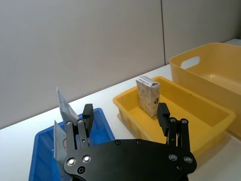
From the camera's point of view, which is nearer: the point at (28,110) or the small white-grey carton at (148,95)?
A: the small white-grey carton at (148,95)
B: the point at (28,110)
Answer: A
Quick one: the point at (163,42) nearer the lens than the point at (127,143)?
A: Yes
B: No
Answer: B
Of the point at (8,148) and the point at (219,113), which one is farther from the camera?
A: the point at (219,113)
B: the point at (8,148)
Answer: B
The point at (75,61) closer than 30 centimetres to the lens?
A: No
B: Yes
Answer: A
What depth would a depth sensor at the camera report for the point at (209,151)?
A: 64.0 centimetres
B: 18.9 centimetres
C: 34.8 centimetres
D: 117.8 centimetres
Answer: C
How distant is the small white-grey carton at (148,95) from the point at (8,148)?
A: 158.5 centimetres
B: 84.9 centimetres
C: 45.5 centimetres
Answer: C
